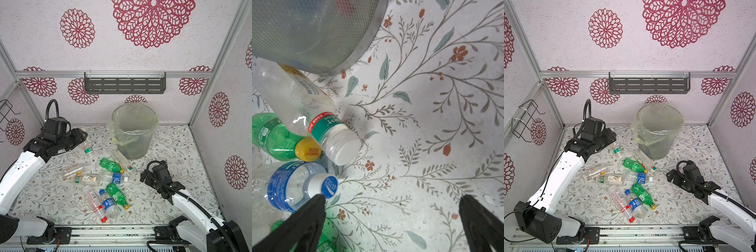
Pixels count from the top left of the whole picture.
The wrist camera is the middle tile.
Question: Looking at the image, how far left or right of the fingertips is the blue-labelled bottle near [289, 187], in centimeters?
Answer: 12.7 centimeters to the left.

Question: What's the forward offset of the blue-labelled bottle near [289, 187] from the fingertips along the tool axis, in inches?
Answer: About 2.4 inches, forward only.

